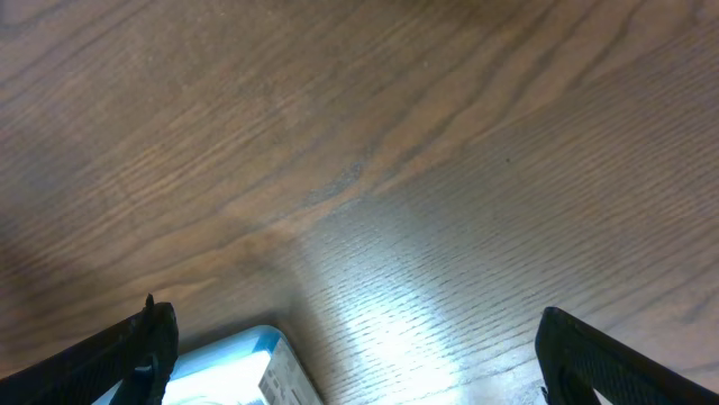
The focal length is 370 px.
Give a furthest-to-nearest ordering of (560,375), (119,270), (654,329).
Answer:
(119,270) → (654,329) → (560,375)

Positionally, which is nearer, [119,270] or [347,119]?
[347,119]

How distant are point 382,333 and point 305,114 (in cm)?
17.4

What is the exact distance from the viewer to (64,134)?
0.923 ft

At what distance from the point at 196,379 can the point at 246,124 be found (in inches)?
7.79

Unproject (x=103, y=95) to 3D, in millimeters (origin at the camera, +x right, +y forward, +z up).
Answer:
(-189, 271, 79)

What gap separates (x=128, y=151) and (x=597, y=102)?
1.087ft

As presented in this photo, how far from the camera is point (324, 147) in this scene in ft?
0.84

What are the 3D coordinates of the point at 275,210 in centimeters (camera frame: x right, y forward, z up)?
(-6.0, 27.2, -0.7)

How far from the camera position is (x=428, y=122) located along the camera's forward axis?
24.5 centimetres

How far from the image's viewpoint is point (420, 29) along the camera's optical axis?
23.4 cm

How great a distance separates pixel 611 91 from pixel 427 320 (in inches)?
7.73

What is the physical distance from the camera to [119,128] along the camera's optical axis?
10.80 inches

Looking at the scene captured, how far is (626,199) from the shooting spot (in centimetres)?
23.8

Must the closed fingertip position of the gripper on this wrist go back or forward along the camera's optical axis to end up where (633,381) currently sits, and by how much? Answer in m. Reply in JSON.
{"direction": "back", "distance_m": 0.032}

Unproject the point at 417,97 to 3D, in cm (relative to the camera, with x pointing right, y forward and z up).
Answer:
(4.1, 24.2, 6.9)

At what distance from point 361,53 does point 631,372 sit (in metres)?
0.22

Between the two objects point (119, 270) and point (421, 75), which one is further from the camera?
point (119, 270)

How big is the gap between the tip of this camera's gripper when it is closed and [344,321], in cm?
19.7

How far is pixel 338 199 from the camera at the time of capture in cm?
26.4

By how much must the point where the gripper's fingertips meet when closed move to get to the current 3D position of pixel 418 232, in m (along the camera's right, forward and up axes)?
(0.045, 0.166, 0.013)

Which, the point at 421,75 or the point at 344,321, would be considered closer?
the point at 421,75

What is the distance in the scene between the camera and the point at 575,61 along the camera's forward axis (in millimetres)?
226

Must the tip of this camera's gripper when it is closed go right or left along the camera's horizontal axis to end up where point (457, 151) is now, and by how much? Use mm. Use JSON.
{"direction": "right", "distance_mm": 69}

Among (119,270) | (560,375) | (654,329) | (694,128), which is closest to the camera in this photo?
(560,375)

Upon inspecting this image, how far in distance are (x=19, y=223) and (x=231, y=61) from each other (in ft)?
0.76

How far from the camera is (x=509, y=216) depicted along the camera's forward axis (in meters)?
0.25
